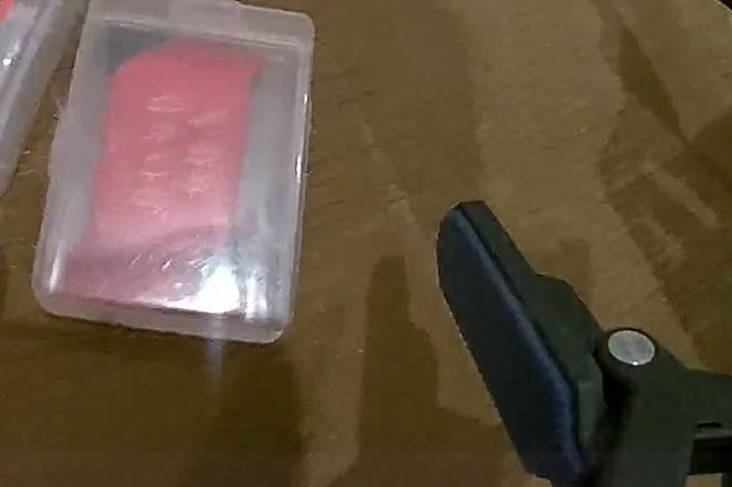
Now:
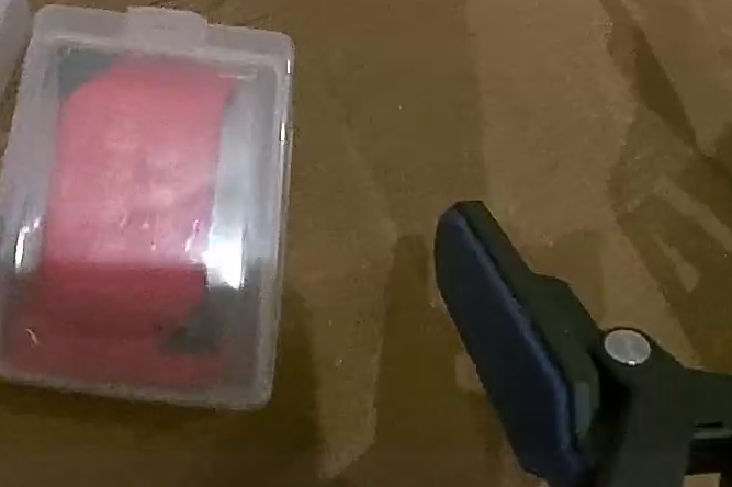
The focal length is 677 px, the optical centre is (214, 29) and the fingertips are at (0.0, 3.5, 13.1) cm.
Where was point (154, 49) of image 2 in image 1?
[193, 30]
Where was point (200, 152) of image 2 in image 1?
[233, 116]
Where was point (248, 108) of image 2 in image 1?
[274, 87]
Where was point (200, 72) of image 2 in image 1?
[233, 53]
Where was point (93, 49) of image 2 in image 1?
[140, 29]
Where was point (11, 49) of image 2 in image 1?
[65, 28]
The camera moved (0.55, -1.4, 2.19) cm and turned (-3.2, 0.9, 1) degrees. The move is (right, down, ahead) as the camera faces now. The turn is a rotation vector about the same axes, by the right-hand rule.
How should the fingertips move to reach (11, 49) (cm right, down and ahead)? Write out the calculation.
Same point in image 1: (65, 28)
Lens distortion: small
Without the rotation = (65, 28) rotated by (3.2, -0.9, -1) degrees = (53, -7)
Disparity in y = -7 − 49 = -56 px
Pixels from centre = -7 − 29 = -36 px
Depth = (focal length × move down − pixels from centre × move ahead) / disparity = (677 × (-1.4) − (-36) × 2.19) / (-56) = (-947.8 − (-78.84)) / (-56) = -868.96 / (-56) = 15.5 cm
Right of the camera ≈ -4.8 cm
Down from the camera ≈ 0.5 cm
Offset = (right, down, depth) − fingertips = (-4.8, 0.5, 15.5) − (0.0, 3.5, 13.1) = (-4.8, -3.0, 2.4) cm
Between the fingers? no
